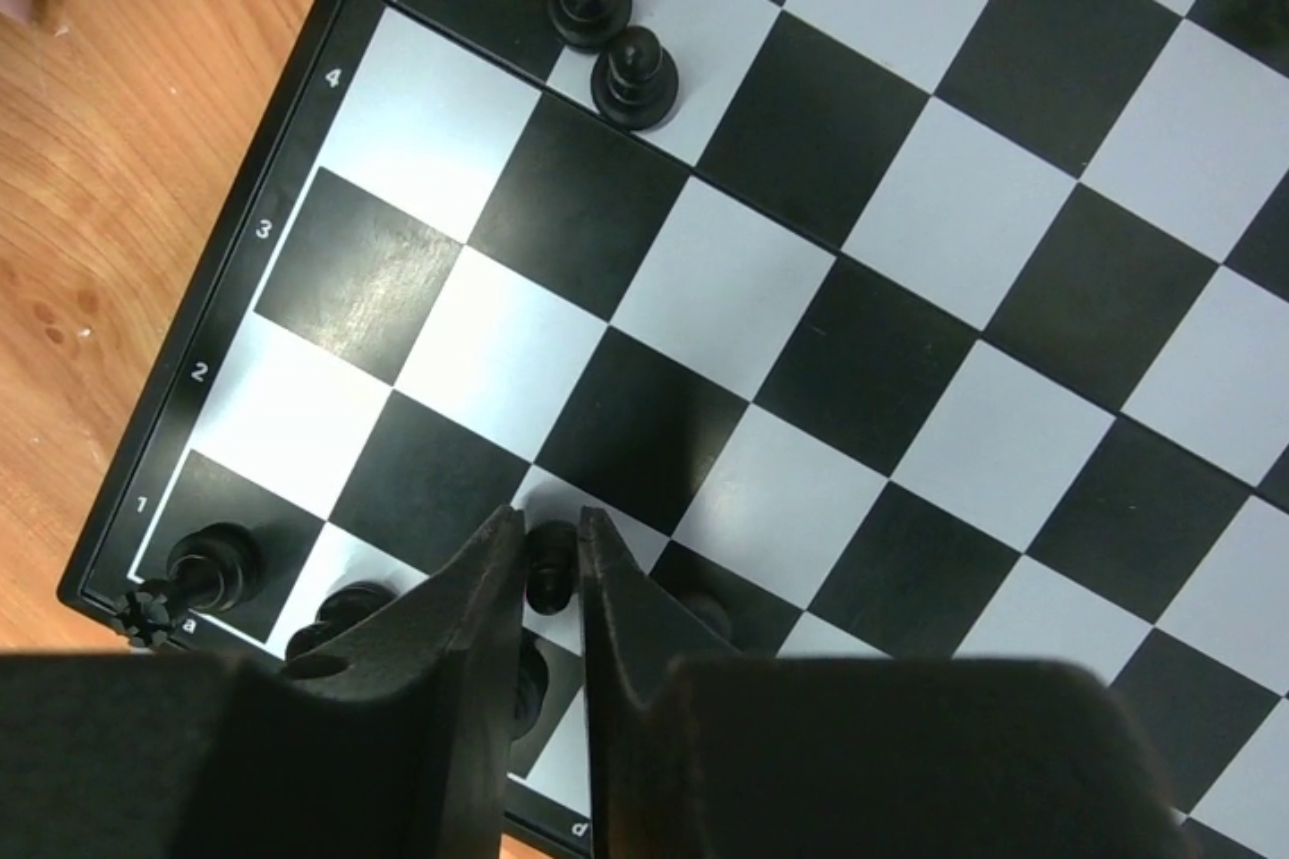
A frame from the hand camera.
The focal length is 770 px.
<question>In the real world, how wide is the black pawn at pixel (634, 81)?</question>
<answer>0.6 inches</answer>
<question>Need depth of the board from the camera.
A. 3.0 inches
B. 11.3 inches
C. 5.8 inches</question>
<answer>C.</answer>
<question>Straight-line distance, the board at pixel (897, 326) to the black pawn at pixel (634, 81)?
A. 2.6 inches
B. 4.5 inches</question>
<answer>A.</answer>
